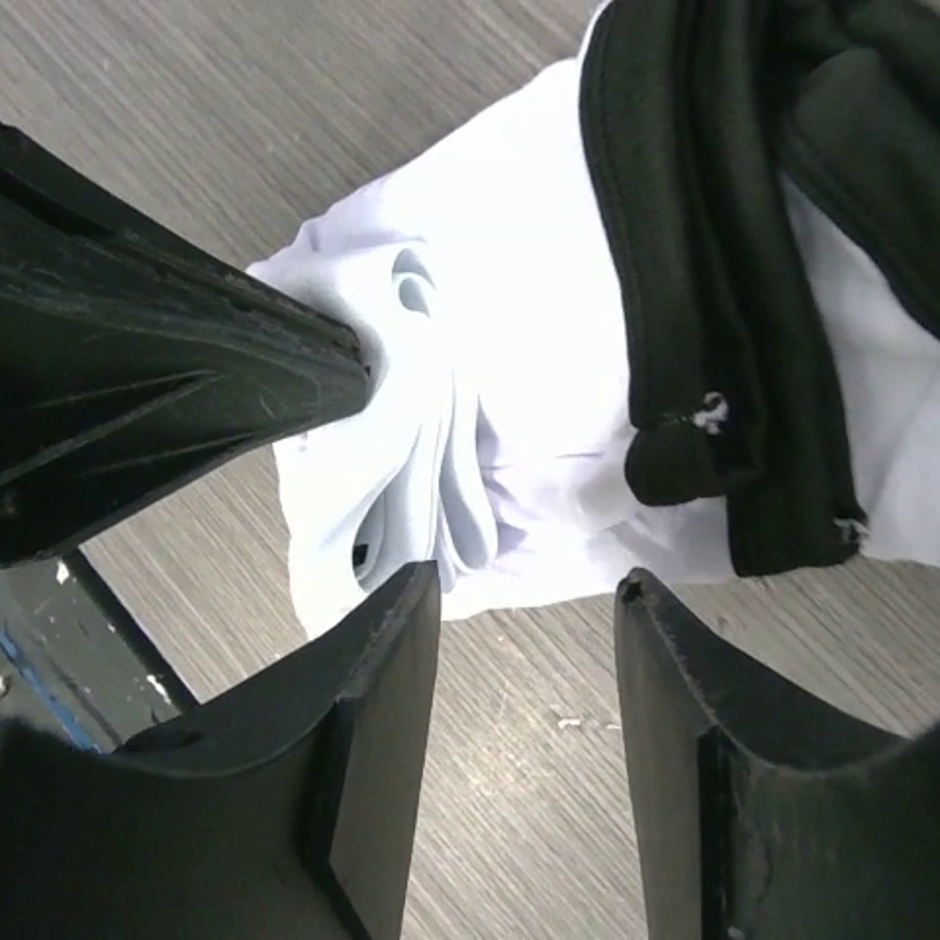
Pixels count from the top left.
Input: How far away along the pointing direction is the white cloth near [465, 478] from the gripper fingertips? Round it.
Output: 3 centimeters
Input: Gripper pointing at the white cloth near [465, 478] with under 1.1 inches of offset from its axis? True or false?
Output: true
